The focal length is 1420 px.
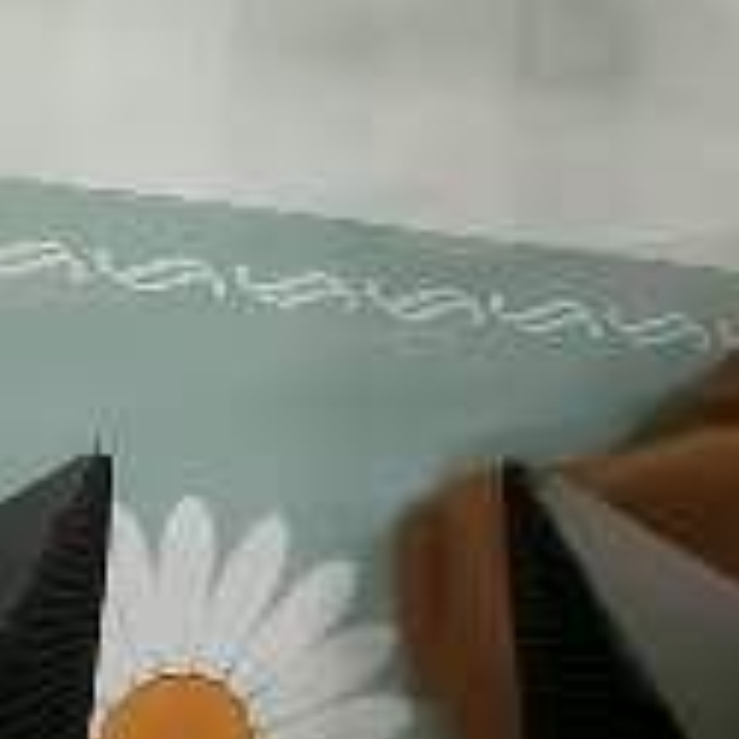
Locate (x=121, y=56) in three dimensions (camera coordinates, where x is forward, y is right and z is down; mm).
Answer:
(335, -59, -75)

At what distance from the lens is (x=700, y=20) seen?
1.294 feet

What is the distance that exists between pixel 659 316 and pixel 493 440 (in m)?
0.06

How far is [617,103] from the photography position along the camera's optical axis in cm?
38.4

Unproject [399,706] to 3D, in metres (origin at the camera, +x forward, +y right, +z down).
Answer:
(0.357, 0.007, 0.083)

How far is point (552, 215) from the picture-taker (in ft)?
1.24

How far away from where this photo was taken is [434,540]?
360 millimetres

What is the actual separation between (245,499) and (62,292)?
0.07m

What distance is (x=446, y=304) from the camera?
1.198ft

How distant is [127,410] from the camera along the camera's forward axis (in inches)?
13.16

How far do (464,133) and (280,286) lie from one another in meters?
0.07

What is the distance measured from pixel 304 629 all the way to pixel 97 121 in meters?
0.13

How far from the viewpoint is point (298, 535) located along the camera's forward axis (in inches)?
13.75

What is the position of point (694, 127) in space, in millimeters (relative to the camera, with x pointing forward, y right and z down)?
(393, 90, -67)

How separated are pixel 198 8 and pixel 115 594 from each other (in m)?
0.14

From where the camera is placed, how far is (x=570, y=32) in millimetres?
379

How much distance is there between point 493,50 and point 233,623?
6.35 inches

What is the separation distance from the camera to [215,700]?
0.34 m
